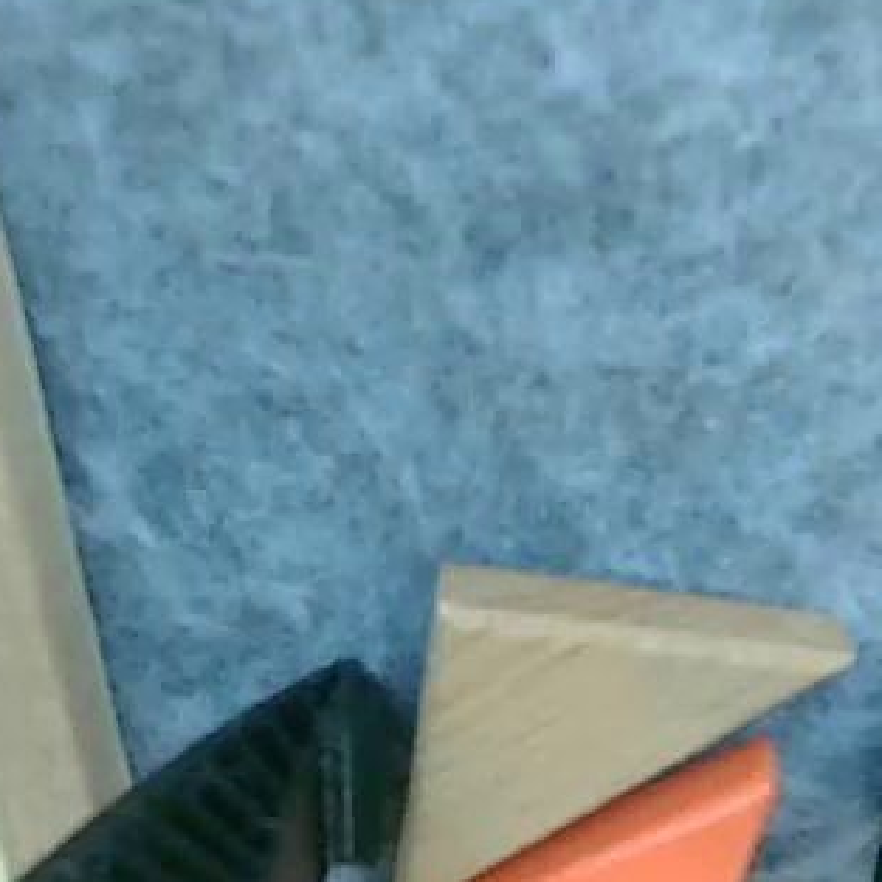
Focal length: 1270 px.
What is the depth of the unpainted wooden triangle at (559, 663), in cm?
10.6
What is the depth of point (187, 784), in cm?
9.9
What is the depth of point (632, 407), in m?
0.104
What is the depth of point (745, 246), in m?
0.099
